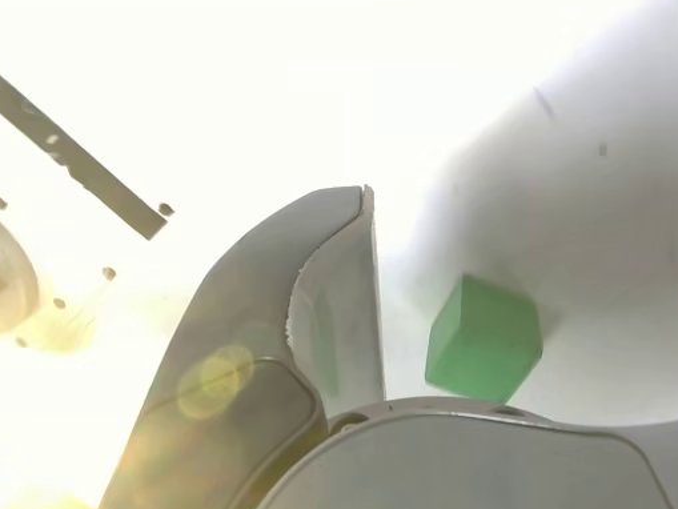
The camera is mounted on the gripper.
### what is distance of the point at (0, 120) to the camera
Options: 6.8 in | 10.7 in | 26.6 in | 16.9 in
10.7 in

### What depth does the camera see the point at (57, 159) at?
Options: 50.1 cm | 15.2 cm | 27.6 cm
27.6 cm

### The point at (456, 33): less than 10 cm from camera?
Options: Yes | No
No

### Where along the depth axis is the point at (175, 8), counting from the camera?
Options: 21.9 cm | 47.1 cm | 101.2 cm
21.9 cm

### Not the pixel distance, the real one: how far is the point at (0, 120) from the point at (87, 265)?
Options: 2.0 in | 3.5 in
3.5 in

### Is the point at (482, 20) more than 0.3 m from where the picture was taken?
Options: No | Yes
No

